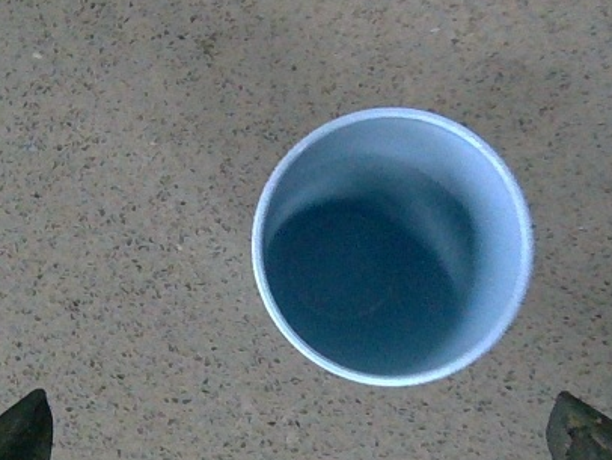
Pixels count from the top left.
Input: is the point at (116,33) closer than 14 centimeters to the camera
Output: No.
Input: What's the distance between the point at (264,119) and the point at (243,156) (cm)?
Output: Close to 2.0 centimeters.
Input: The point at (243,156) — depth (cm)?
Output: Close to 27.8 centimeters.
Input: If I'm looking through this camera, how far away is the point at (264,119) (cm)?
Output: That's 28.2 centimeters.
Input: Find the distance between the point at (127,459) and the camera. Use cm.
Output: Maybe 25.2 centimeters.
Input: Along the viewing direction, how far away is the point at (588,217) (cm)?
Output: About 28.6 centimeters from the camera.
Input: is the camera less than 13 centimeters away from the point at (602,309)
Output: No.
